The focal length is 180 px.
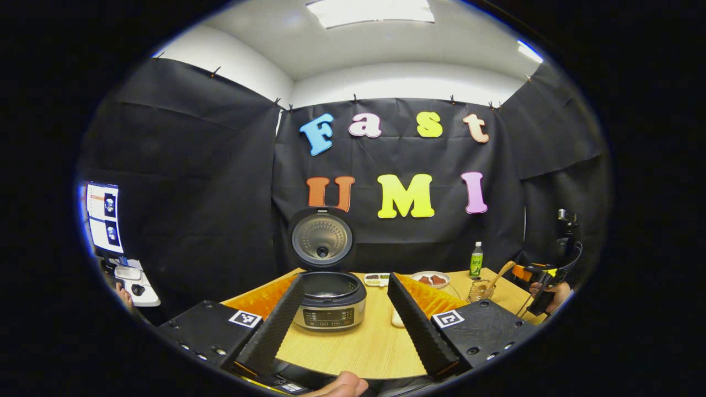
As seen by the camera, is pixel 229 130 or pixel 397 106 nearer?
pixel 229 130

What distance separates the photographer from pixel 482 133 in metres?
0.96

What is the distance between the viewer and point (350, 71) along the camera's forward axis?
67.69 inches

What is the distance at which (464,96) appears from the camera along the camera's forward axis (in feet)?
3.63

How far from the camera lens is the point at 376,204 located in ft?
3.52

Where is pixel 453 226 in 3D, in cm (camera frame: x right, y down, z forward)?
(60.5, 17.8, 94.2)

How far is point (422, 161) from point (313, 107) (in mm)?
981

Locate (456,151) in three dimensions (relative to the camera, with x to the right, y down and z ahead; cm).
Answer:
(69.9, -37.6, 100.4)

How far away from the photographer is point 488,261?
0.85 m

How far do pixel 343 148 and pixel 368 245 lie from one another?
0.74 meters

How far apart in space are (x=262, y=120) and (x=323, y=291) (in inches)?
50.73

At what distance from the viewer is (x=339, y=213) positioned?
1.752 feet

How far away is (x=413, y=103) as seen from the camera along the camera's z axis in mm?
1107

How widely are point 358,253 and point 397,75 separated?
218.3cm

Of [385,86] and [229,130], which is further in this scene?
[385,86]

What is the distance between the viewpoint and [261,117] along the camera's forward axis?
3.395ft

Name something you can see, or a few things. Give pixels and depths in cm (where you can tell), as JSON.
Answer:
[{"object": "wooden table", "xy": [364, 347]}, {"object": "rice cooker", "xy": [329, 302], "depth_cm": 34.0}]

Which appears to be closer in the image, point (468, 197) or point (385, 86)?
point (468, 197)
